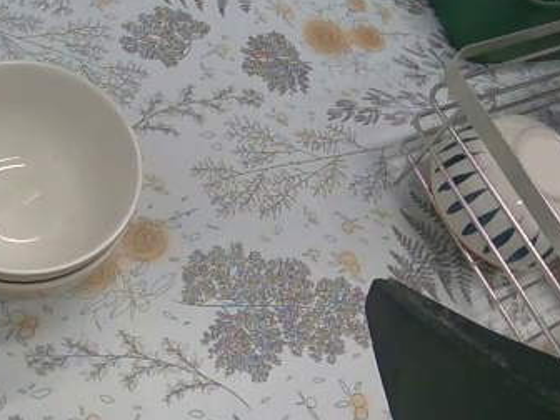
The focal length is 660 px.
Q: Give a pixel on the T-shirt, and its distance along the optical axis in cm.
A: I don't see the T-shirt anywhere in the frame.
Q: Find the stacked bowls and give the pixel.
A: 19,170
